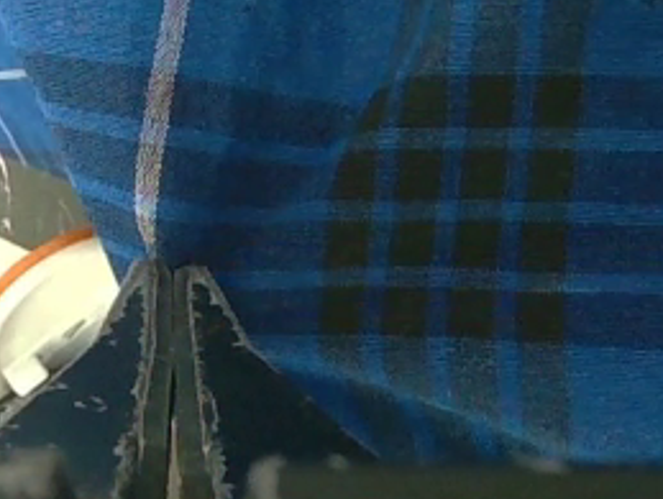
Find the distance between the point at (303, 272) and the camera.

0.162 m

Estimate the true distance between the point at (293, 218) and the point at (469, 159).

0.029 m

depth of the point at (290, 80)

0.161 m

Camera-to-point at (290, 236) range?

0.163 m

